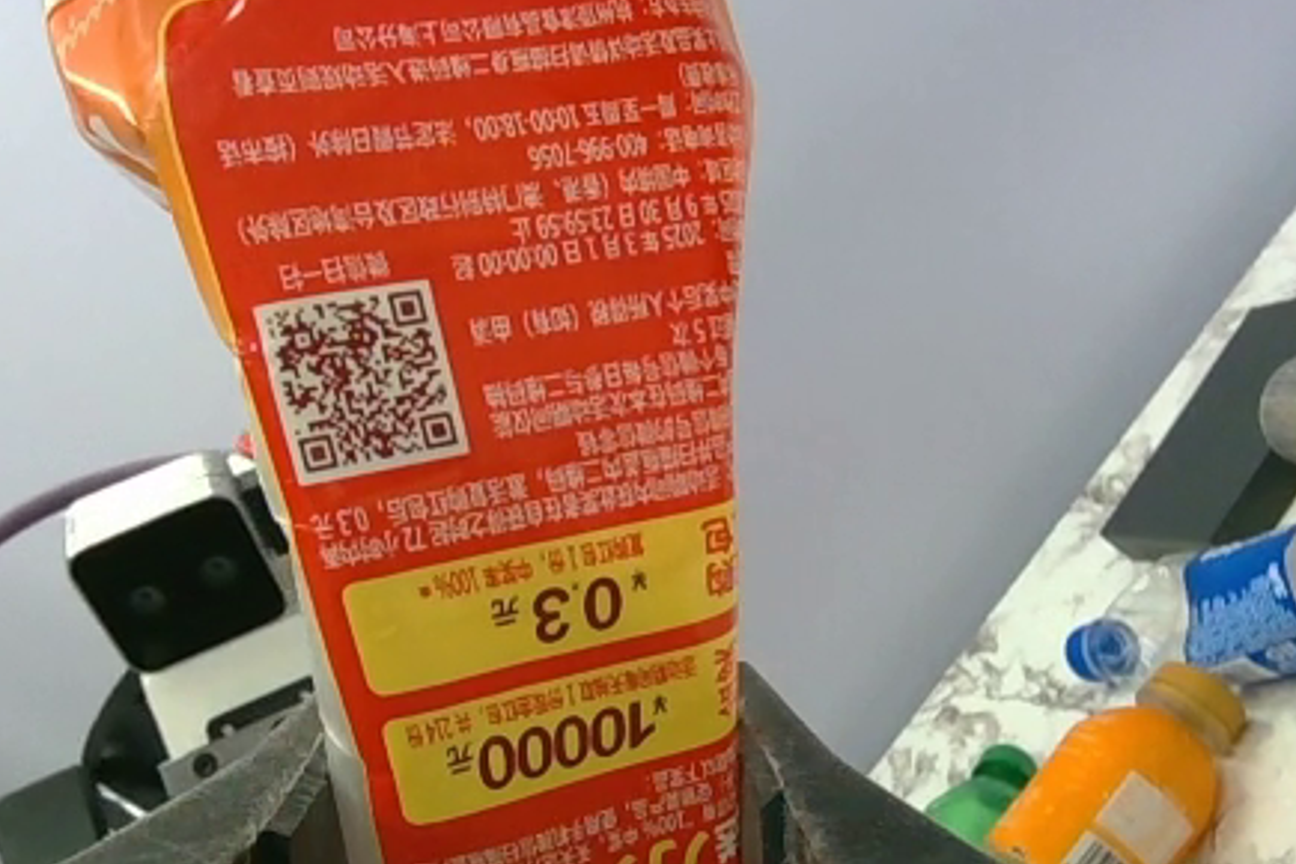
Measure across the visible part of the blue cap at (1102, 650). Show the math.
Real size ~ 3.7 cm
Edge pixels: (1065, 650), (1139, 650)
Apparent size = 1139 - 1065 = 74 px
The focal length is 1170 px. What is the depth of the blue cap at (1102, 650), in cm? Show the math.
Distance = focal length * real size / apparent size = 1170 * 3.7 / 74 = 58.5 cm
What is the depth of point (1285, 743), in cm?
46.9
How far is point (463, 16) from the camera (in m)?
0.090
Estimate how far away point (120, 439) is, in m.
0.753
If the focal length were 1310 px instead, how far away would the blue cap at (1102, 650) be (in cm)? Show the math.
Distance = focal length * real size / apparent size = 1310 * 3.7 / 74 = 65.5 cm
